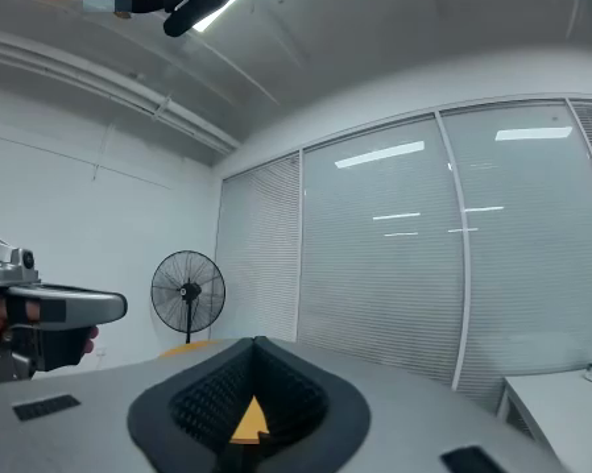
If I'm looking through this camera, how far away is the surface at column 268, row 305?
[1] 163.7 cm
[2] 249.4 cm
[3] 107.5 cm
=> 1
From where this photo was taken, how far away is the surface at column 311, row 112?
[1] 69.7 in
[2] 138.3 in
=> 1
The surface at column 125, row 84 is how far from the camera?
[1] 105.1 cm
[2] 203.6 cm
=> 1
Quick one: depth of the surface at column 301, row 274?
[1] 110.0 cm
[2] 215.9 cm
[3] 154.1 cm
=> 3
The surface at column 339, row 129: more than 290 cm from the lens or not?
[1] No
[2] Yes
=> 1
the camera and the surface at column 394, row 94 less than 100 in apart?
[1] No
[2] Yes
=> 2
